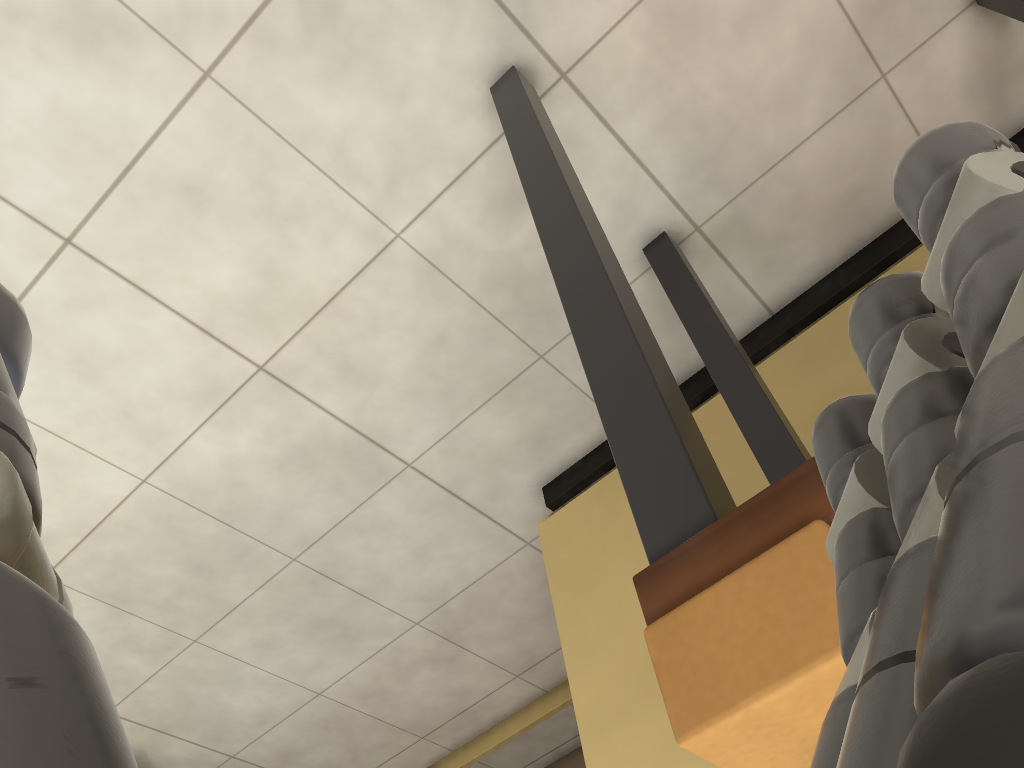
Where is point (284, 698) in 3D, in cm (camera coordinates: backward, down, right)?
(-181.1, 70.7, -51.1)

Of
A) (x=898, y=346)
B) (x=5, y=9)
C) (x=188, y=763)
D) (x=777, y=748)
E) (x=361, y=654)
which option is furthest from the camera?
(x=188, y=763)

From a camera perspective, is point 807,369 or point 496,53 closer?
point 496,53

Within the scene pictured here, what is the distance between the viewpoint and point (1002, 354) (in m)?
0.086

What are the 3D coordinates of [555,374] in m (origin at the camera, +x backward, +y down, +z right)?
(-1.358, -0.016, 0.073)

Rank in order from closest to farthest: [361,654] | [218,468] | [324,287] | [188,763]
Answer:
[324,287] → [218,468] → [361,654] → [188,763]

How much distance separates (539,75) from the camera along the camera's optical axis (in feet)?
3.474

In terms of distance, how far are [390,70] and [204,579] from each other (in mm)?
1030

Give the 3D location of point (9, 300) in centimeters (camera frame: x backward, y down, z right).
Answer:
(-14.6, -1.5, -9.1)

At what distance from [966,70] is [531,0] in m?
0.626

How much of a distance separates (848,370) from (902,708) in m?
1.161

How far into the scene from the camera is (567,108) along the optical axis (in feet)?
3.576

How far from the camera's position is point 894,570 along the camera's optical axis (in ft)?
0.343

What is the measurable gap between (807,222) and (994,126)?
291 millimetres

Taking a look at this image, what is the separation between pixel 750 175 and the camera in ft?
3.883

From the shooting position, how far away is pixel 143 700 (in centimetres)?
175.0

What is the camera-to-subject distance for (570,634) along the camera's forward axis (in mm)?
1244

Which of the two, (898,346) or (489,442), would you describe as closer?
(898,346)

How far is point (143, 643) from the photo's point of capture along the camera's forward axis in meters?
1.638

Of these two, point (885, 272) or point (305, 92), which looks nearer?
point (305, 92)

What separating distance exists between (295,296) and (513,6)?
0.513 metres

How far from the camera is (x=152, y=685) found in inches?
67.84

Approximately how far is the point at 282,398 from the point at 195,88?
19.63 inches
